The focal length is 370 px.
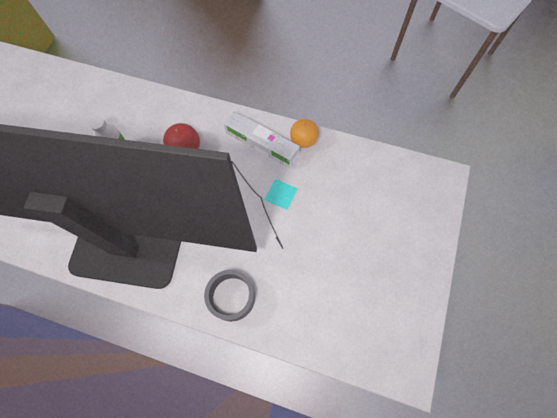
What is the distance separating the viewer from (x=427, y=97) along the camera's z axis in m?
1.935

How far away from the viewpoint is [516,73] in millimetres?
1976

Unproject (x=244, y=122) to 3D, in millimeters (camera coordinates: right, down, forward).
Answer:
(-78, -197, 836)

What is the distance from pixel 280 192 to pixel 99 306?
1191 millimetres

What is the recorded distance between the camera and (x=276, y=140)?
818mm

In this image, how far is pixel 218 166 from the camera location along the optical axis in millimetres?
353

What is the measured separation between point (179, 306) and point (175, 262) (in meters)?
0.089

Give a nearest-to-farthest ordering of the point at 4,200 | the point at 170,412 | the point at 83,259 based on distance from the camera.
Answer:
the point at 4,200, the point at 83,259, the point at 170,412

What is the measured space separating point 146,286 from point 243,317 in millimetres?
206

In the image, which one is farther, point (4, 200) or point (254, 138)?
point (254, 138)

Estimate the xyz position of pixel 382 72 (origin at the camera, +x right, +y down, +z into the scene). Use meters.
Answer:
(0.565, -0.739, 1.997)

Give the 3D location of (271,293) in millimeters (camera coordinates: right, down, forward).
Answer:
(-15, 170, 739)

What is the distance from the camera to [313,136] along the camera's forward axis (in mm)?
809

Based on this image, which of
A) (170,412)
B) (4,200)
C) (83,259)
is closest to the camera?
(4,200)

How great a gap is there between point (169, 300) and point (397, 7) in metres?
2.176

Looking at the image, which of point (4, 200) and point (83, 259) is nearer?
point (4, 200)

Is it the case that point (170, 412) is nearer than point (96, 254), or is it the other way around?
point (96, 254)

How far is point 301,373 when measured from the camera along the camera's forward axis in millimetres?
1481

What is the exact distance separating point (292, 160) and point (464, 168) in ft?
1.264

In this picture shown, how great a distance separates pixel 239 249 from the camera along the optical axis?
65.9 centimetres

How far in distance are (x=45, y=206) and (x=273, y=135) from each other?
46.9 cm

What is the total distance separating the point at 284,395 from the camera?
1454mm

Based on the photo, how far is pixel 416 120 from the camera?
1.885 meters
